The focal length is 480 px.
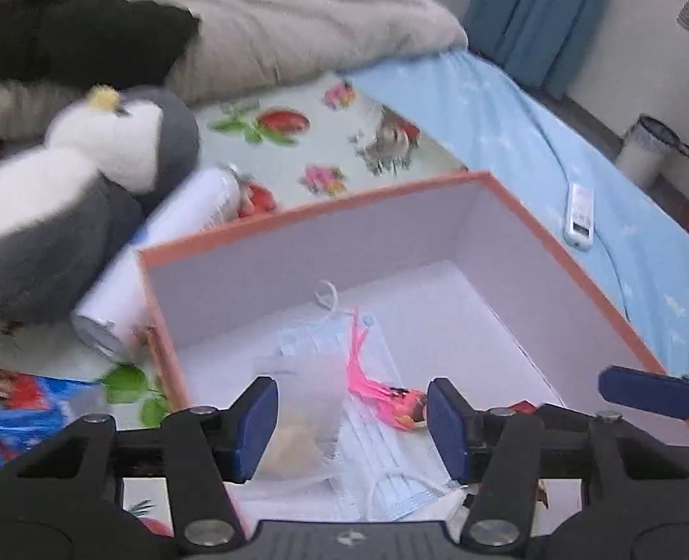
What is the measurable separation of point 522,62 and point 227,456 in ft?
7.814

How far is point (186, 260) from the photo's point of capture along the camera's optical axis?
12.28 inches

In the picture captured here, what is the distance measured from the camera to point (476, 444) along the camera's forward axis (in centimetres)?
9.8

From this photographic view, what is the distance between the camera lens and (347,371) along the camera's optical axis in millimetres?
388

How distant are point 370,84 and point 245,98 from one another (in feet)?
0.662

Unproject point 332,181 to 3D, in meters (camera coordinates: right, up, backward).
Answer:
(-0.014, 0.112, -0.545)

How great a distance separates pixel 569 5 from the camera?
1.758m

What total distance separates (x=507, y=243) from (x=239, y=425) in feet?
1.183

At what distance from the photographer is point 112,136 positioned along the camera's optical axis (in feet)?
1.210

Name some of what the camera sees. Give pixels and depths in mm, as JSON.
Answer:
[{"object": "white spray can", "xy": [120, 294], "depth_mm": 333}, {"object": "orange-rimmed box", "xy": [329, 207], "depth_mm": 353}, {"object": "blue snack packet", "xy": [0, 407], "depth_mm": 260}]

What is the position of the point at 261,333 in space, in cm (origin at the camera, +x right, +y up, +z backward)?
(-6.8, -4.4, -39.2)

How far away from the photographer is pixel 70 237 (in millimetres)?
315

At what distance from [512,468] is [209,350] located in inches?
12.96

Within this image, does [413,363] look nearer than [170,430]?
No

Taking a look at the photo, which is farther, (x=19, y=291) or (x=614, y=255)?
(x=614, y=255)

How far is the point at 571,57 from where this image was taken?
1935mm

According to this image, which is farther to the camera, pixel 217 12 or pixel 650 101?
pixel 650 101

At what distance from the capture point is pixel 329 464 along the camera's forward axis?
337 millimetres
